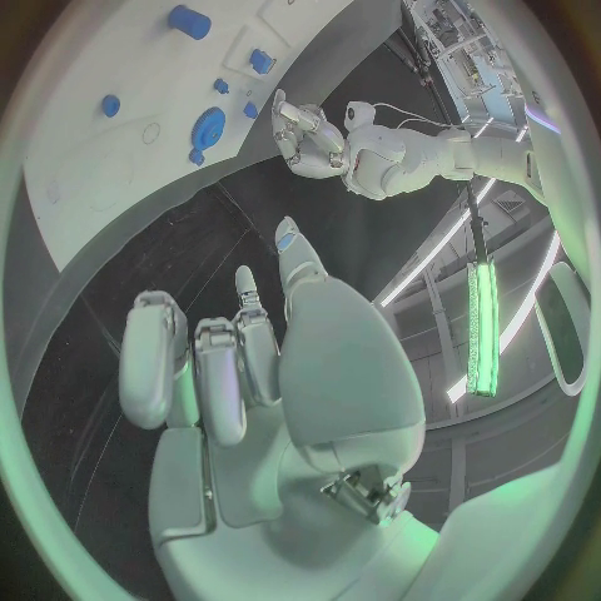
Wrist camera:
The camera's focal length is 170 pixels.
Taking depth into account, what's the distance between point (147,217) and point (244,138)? 10.3in
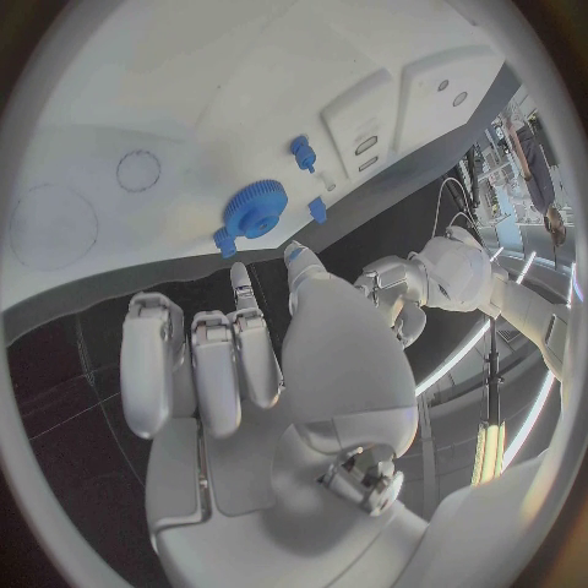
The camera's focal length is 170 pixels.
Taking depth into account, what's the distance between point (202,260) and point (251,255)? 4.5in
